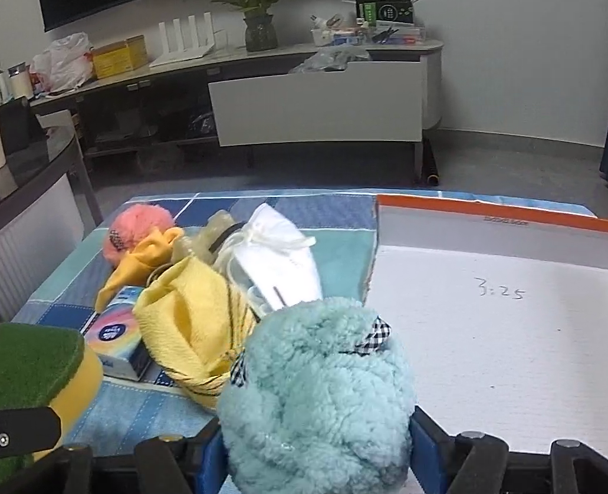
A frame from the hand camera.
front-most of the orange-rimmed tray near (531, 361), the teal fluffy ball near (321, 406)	the teal fluffy ball
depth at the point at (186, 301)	0.24 meters
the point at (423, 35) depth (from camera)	1.25 meters
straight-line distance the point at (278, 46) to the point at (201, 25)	0.35 meters
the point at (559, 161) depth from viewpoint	1.45 meters
